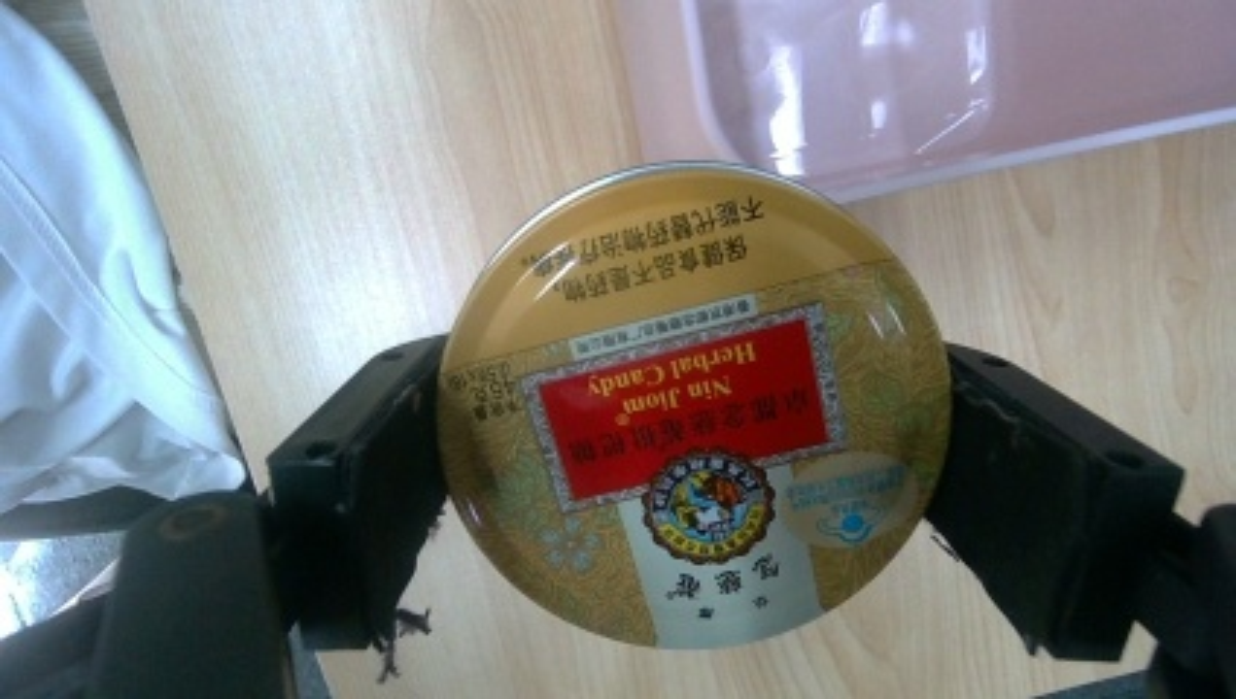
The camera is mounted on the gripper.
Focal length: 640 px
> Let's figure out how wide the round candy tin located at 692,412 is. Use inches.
2.6
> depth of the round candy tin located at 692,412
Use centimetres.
8.1
